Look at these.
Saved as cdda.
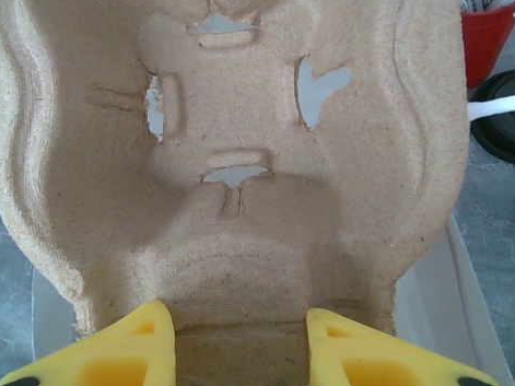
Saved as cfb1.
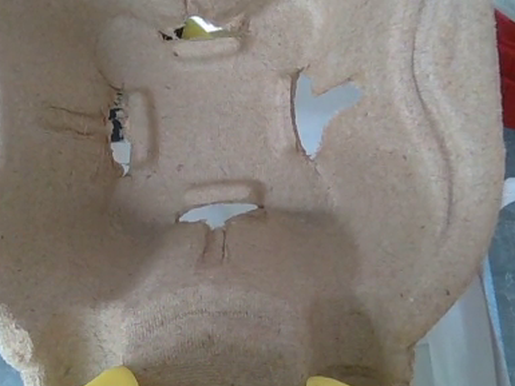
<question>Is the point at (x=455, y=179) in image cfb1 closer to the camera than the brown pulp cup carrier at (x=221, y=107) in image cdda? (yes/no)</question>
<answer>Yes.</answer>
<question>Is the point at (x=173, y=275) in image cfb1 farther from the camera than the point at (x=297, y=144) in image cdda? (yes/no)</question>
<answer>No.</answer>
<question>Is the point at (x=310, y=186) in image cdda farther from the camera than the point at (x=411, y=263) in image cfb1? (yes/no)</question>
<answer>Yes.</answer>
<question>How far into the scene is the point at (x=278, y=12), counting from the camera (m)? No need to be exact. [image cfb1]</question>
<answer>About 0.12 meters.</answer>
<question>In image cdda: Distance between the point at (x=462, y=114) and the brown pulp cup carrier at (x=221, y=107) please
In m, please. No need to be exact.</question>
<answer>About 0.06 meters.</answer>
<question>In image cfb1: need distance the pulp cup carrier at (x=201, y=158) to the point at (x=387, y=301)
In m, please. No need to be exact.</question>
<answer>About 0.05 meters.</answer>
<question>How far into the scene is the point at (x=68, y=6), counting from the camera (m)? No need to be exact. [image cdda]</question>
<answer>About 0.09 meters.</answer>
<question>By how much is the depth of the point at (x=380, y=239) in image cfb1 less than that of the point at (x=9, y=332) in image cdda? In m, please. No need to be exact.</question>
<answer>0.32 meters.</answer>
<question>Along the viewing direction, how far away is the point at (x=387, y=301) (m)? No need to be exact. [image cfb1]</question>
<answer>About 0.09 meters.</answer>
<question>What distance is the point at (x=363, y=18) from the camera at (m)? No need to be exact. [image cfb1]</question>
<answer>About 0.10 meters.</answer>
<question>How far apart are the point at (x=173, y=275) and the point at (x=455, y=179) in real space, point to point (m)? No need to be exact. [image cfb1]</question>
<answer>About 0.05 meters.</answer>
